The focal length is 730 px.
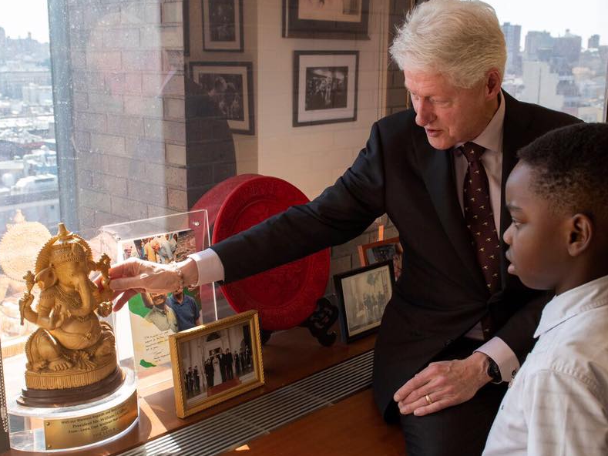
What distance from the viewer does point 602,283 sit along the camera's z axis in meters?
1.18

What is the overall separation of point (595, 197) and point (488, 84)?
651 mm

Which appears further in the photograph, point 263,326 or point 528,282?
point 263,326

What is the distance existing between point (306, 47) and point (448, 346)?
1.01 meters

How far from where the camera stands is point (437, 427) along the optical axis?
5.40 feet

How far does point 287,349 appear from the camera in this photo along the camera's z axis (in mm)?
2163

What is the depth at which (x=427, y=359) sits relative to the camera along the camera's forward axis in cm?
180

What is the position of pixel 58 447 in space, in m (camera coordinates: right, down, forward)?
(-0.52, 0.47, 1.55)

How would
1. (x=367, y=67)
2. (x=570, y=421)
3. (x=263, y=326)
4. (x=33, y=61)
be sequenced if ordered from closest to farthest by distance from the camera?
(x=570, y=421)
(x=33, y=61)
(x=263, y=326)
(x=367, y=67)

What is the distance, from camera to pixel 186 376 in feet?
5.66

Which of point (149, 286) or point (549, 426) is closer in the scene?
point (549, 426)

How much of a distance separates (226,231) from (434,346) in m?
0.64

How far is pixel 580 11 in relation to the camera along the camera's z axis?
3.60 meters

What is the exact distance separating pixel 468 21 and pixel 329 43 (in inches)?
28.6

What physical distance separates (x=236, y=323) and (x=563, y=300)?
2.89 feet

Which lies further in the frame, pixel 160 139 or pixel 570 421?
pixel 160 139

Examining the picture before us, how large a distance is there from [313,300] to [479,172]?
0.67m

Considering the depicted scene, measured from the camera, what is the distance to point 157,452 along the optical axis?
1573mm

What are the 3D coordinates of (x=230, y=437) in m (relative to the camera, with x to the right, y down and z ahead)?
(-0.16, 0.47, 1.64)

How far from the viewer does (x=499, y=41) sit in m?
1.68

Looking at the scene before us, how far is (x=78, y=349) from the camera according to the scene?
1556mm

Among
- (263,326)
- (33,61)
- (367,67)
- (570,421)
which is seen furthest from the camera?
(367,67)

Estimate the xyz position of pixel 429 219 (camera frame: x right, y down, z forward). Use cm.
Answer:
(31, -2, 182)
